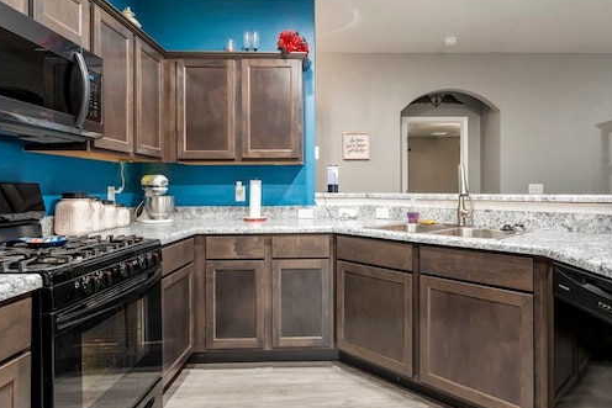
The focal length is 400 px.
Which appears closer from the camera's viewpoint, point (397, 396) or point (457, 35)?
point (397, 396)

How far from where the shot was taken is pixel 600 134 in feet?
14.6

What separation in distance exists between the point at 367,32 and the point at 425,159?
19.9 ft

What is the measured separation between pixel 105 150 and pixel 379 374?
2.01m

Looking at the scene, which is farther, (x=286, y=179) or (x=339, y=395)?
(x=286, y=179)

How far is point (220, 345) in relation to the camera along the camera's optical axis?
262 centimetres

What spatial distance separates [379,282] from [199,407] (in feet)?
3.79

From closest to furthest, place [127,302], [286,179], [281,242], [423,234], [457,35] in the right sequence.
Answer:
[127,302] < [423,234] < [281,242] < [286,179] < [457,35]

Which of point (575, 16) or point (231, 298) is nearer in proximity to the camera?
point (231, 298)

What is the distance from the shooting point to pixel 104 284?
1.52 meters

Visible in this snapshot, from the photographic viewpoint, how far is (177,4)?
10.6ft

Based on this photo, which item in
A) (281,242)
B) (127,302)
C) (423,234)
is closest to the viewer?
(127,302)

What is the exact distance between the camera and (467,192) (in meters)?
2.44

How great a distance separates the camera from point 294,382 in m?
2.43

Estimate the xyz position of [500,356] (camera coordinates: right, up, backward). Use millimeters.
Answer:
(879, -690, -1766)

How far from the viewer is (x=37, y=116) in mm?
1578

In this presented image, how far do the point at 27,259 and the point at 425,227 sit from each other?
211 cm

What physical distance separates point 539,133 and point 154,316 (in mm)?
4553

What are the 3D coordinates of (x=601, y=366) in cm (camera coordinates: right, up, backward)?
(101, -55, -130)

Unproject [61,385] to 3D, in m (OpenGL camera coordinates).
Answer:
(-0.74, -0.55, -1.31)

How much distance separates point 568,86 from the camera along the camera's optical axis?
446 cm

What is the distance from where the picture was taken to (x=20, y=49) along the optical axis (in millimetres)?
1504

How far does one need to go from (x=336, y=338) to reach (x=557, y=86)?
4055 millimetres
